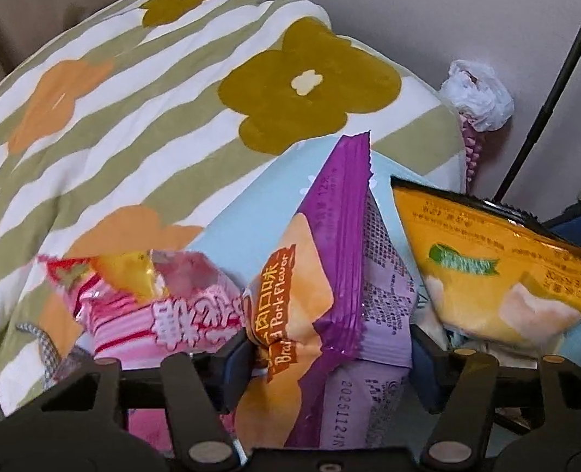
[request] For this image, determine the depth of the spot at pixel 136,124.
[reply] Roughly 61.7 centimeters from the viewpoint.
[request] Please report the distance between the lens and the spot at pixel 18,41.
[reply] Close to 89.2 centimeters.
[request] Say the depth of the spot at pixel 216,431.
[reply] Roughly 6.7 centimeters.
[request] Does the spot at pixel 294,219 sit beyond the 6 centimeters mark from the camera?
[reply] yes
